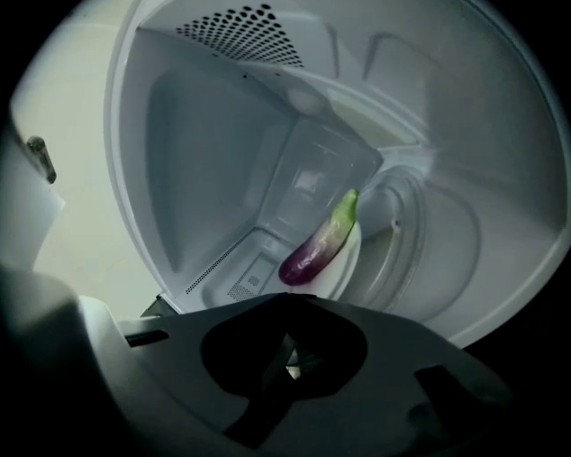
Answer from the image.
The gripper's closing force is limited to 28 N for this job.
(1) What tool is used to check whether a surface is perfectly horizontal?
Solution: A spirit level
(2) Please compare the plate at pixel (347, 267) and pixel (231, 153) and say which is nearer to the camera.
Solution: the plate at pixel (347, 267)
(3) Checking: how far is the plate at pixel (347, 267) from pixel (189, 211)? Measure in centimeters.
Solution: around 16.2cm
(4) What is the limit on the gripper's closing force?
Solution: 28 N
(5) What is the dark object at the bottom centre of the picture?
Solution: Part of the gripper
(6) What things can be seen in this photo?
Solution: An eggplant, a white dish, a pale box-like compartment and a dark gripper
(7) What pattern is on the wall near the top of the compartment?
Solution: It has a patch of small dark round holes arranged in rows.
